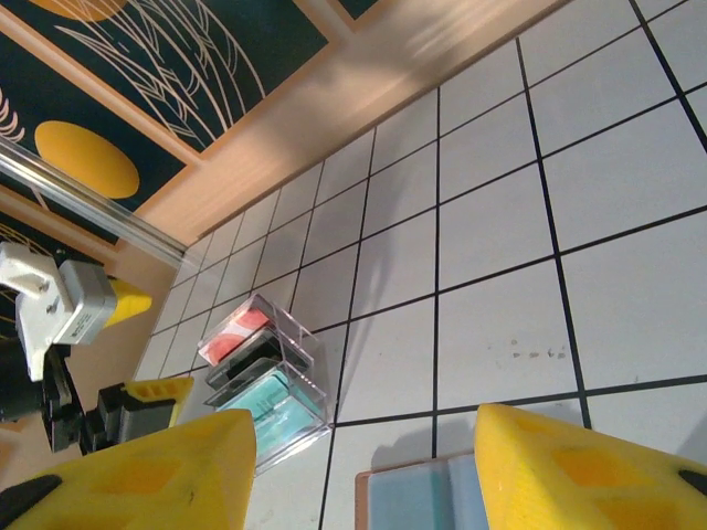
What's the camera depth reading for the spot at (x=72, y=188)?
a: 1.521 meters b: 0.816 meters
b
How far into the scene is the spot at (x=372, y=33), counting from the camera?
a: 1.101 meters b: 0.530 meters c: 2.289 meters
b
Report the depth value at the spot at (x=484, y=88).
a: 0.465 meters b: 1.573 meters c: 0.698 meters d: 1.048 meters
a
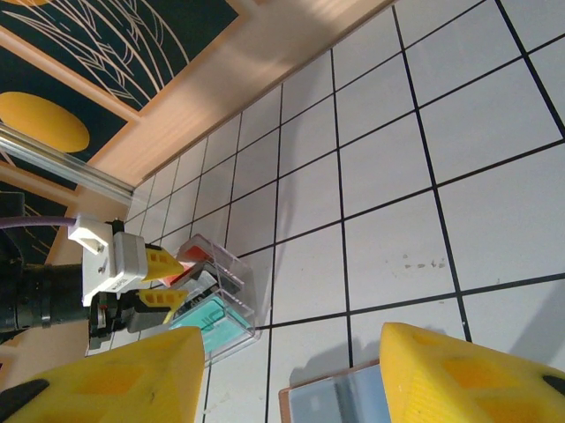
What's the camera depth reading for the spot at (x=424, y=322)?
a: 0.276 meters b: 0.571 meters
a
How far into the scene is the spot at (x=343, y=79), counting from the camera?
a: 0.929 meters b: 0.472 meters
b
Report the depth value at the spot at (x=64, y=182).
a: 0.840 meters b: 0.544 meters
a
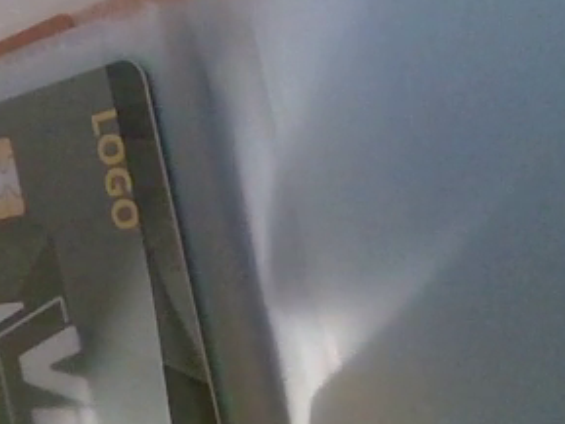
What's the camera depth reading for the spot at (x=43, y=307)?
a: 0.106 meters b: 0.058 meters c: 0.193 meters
a
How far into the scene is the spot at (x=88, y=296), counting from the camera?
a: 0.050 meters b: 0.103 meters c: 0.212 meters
b
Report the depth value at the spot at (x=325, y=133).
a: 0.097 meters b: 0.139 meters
a
